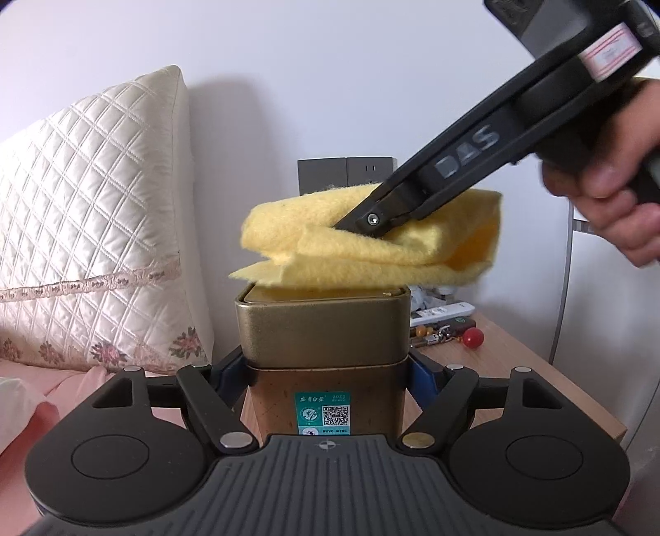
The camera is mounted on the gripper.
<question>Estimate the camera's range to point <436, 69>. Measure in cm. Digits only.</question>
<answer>47.4</answer>
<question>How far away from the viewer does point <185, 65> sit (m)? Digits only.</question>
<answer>0.449</answer>
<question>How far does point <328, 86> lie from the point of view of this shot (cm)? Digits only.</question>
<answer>48.0</answer>
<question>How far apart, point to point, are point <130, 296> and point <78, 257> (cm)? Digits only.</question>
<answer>11.9</answer>
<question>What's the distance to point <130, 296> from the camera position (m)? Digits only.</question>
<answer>0.419</answer>
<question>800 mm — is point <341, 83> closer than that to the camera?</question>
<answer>Yes</answer>
